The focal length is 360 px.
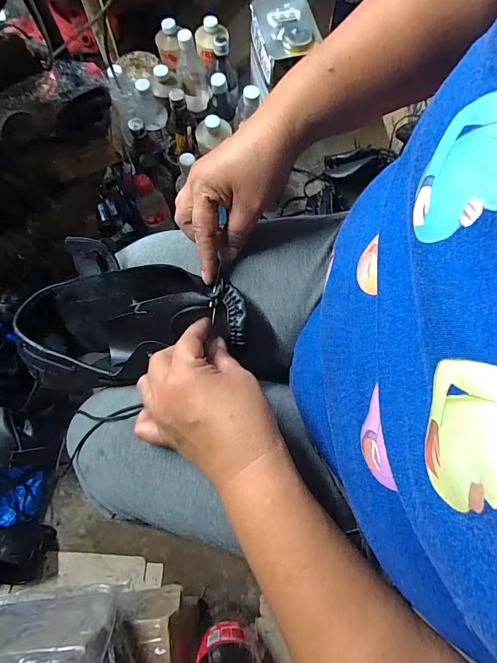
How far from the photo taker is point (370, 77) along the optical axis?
0.255 m

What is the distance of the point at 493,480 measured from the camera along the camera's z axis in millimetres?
109

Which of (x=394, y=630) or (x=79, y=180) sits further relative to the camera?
(x=79, y=180)

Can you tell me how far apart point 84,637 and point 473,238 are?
504 millimetres

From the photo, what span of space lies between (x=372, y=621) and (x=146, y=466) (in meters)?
0.184

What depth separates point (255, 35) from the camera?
722mm

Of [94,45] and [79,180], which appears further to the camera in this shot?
[94,45]

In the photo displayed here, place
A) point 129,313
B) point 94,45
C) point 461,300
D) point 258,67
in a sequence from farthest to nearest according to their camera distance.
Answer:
point 94,45, point 258,67, point 129,313, point 461,300

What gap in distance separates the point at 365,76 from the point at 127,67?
0.796 m

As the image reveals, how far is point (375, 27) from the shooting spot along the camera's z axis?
0.242 m

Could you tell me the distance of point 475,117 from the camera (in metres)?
0.134

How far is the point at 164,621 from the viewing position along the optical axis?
0.454 m

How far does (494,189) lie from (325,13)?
1270 mm

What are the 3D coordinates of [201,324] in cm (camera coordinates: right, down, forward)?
(-3.8, -0.5, 29.5)

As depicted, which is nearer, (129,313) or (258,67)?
(129,313)

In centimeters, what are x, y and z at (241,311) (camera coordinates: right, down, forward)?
(-0.6, -1.7, 30.8)

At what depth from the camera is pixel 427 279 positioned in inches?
5.60

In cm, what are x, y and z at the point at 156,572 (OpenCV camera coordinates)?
(-16.5, 42.9, 64.7)

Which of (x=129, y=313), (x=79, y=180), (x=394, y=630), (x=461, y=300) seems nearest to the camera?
(x=461, y=300)

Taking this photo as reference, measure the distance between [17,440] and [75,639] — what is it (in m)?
0.301

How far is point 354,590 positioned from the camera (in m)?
0.192

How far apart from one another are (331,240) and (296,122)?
10.2 centimetres

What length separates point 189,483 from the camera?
0.936 ft
